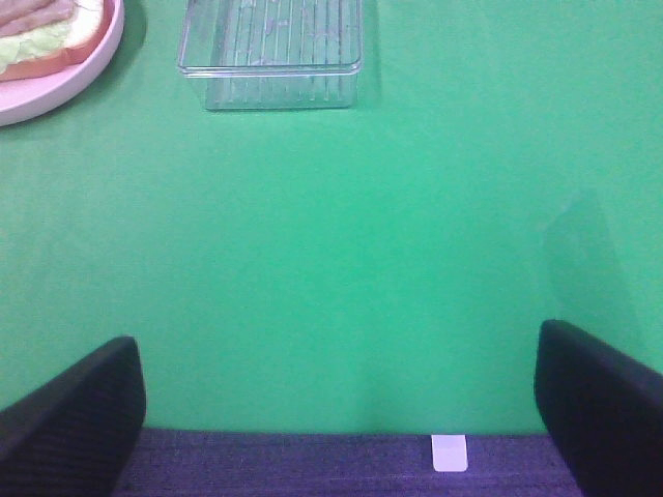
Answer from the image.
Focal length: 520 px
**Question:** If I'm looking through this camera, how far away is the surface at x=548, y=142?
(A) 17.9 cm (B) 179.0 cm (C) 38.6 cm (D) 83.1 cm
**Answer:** C

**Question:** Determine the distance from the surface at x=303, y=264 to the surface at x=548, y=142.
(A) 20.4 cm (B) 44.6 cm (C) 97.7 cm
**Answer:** A

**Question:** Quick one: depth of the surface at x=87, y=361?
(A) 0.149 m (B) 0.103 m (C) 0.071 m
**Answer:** B

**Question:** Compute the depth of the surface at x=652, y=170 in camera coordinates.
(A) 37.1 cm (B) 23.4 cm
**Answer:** A

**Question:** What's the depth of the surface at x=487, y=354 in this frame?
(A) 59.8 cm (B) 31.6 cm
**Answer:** B

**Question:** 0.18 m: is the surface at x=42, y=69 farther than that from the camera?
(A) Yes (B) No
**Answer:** A

